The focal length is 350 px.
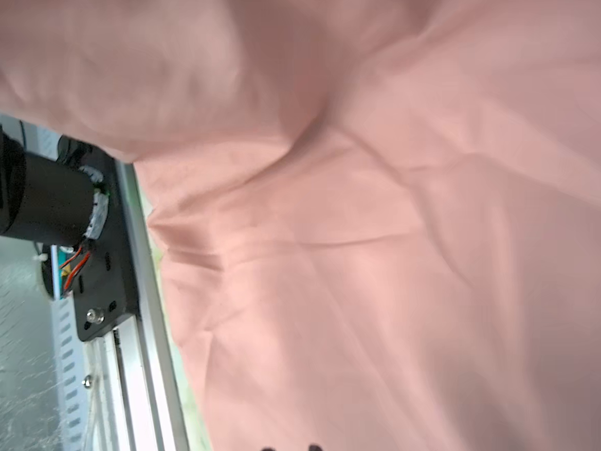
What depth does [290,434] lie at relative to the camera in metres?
0.17

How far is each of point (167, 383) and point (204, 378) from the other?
3.6 cm

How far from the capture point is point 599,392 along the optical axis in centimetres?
11.6

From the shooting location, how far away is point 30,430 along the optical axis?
0.29 meters

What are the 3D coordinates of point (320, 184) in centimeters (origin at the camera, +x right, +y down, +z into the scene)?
(1.0, -1.9, 18.5)

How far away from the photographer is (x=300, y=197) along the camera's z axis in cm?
19.0

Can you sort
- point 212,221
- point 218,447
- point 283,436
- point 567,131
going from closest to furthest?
point 567,131, point 283,436, point 218,447, point 212,221

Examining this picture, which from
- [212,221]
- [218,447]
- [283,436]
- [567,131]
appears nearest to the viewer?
[567,131]

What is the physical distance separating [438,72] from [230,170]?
0.375 feet

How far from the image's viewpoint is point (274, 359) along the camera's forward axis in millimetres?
178

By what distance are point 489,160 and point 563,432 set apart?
9.8 cm

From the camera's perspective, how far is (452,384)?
0.14 meters

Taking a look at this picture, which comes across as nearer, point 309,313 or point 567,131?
point 567,131

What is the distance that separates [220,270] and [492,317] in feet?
0.47

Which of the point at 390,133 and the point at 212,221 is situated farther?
the point at 212,221

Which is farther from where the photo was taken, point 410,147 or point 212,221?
point 212,221

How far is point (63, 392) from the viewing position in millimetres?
278

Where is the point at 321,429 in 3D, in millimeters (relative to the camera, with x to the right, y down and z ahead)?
(10, 91, 157)

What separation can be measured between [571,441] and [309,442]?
0.334 ft

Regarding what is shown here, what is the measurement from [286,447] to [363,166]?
0.14 m

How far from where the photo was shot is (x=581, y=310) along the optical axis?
0.12 m

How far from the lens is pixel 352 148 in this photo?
181 millimetres

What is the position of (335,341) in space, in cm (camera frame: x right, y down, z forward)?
(1.7, 5.2, 16.2)
